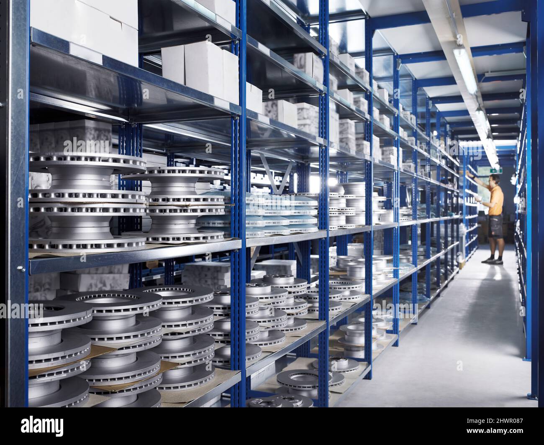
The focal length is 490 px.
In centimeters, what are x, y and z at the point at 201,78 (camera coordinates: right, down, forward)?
(-31, -64, 218)

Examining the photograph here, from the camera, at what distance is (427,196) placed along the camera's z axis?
7.96 m

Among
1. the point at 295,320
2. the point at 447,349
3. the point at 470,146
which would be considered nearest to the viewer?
the point at 295,320

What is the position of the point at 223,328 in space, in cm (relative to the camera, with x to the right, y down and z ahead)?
(-28, 60, 278)

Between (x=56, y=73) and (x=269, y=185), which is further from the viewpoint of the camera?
(x=269, y=185)

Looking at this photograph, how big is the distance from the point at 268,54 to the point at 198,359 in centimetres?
166

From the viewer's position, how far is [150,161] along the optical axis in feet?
12.5

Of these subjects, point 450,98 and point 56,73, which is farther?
point 450,98

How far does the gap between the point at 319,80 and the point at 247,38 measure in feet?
4.04

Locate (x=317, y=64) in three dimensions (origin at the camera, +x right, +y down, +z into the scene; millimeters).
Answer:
(335, -1158, 3604)

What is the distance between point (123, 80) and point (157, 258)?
2.21 feet

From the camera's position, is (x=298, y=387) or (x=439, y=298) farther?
(x=439, y=298)

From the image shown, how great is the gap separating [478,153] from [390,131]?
46.2 ft

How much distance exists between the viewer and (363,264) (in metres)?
5.43

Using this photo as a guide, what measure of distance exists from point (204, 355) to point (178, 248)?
68 cm

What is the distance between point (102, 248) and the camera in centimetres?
171

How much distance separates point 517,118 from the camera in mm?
12062

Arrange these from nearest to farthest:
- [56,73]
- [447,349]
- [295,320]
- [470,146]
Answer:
1. [56,73]
2. [295,320]
3. [447,349]
4. [470,146]

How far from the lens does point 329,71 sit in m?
3.75

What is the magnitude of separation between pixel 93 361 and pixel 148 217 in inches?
55.5

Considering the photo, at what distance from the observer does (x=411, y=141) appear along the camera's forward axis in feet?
22.4

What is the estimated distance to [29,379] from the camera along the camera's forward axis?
158 centimetres
